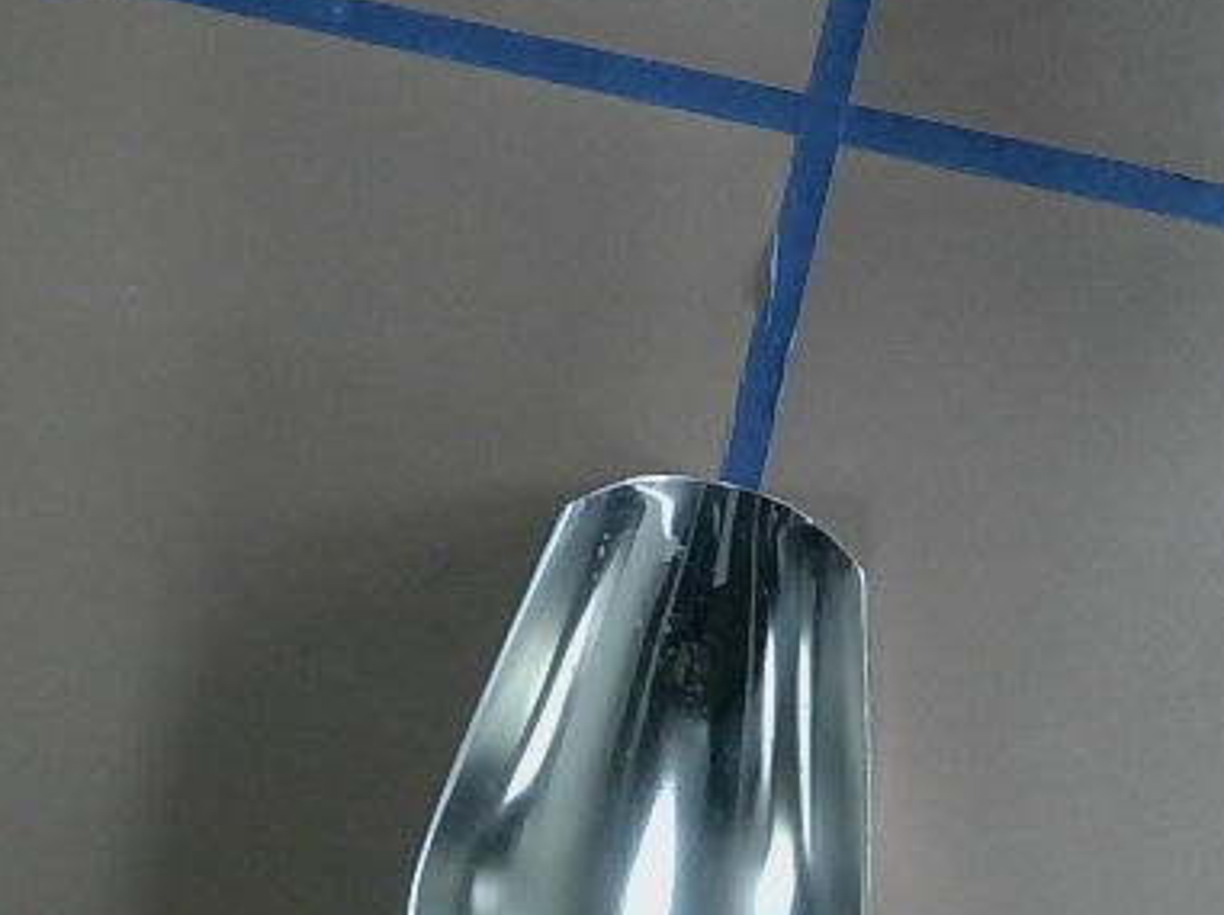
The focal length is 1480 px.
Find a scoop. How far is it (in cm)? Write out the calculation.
Pixel: (647, 855)
Edge pixels: (413, 888), (862, 902)
Size in pixels = √((862 − 413)² + (902 − 888)²) = 449 px
Actual size ≈ 9.9 cm
Distance = focal length × actual size ÷ size in pixels = 1480 × 9.9 ÷ 449 = 32.6 cm
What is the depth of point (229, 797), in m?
0.360
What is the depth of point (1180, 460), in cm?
35.5
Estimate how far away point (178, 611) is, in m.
0.359
